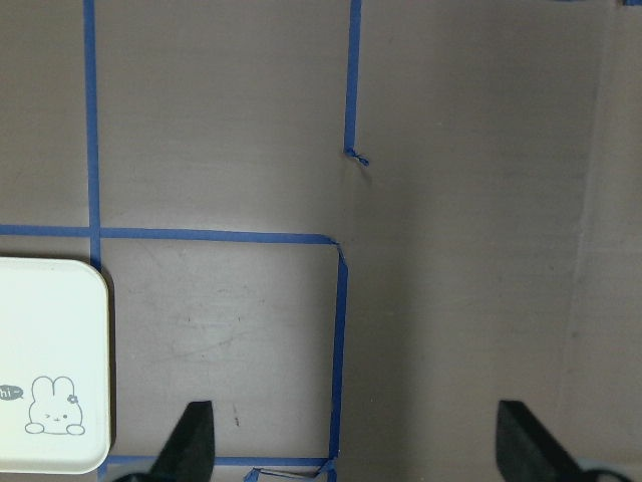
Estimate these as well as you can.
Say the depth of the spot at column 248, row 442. 48.7 centimetres.
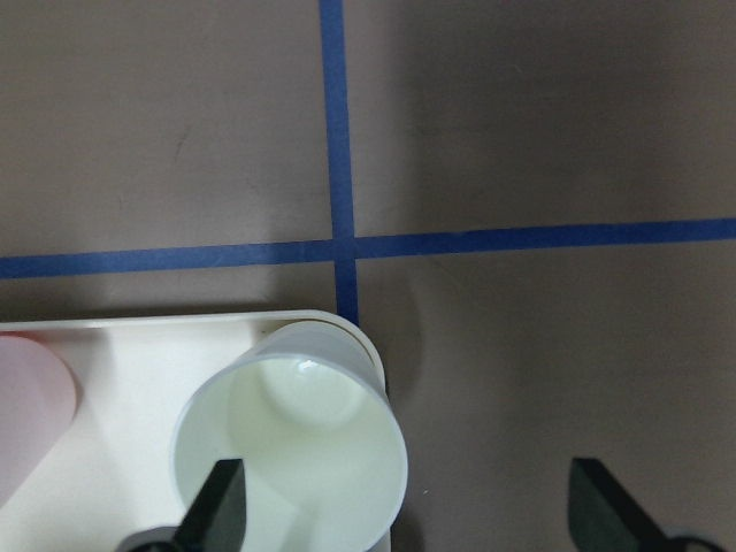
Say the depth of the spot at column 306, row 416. 25.8 centimetres.
